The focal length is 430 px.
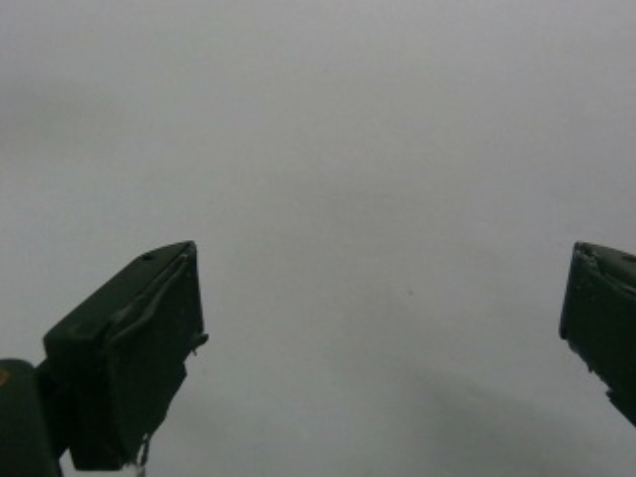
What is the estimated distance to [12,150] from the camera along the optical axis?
0.214 metres

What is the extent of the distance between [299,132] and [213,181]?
46 millimetres

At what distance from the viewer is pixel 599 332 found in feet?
0.260

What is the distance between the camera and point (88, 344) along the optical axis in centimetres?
6.2

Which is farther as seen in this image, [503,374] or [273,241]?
[273,241]

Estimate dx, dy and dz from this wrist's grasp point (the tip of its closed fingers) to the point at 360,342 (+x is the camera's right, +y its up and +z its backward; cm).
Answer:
(-0.1, -2.8, -3.2)

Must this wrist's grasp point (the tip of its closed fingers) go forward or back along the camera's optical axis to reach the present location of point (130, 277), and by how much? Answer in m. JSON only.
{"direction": "back", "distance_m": 0.032}

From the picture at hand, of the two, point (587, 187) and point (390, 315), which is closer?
point (390, 315)

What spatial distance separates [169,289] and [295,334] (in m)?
0.073

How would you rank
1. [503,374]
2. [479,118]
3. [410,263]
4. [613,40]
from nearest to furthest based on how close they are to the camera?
[503,374] < [410,263] < [479,118] < [613,40]

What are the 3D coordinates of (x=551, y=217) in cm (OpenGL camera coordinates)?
(9.2, 0.8, -16.5)

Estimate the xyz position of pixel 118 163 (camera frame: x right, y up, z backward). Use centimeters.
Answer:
(-9.1, 3.4, -20.2)

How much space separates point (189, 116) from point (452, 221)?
0.136 metres

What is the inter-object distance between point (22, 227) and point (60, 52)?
13.5 centimetres

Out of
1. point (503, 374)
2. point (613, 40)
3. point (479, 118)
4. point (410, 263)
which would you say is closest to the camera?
point (503, 374)

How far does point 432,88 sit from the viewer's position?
21.5 cm

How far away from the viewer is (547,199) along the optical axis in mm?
170

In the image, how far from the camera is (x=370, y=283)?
15.6cm

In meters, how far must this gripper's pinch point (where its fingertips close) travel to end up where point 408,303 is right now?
0.045

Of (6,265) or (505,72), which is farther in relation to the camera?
(505,72)

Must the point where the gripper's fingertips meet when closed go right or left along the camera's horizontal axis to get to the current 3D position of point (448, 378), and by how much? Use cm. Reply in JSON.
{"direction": "right", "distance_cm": 2.6}

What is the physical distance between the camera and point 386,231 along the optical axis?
0.550 feet

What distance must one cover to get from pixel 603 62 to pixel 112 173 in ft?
0.823

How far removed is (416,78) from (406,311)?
13.1 cm

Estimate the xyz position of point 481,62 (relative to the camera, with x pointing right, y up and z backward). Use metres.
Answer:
(0.087, 0.094, -0.224)

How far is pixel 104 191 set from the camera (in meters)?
0.192

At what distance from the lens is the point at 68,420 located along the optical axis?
6.4cm
